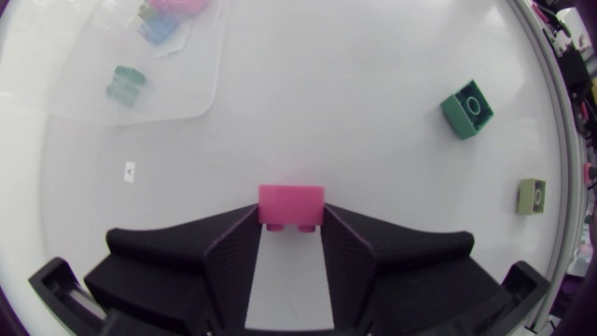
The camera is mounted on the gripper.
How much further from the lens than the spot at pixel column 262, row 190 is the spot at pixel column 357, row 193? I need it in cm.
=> 2.7 centimetres
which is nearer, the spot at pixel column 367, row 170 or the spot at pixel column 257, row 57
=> the spot at pixel column 367, row 170
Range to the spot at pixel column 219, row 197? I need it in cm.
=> 13.7 centimetres
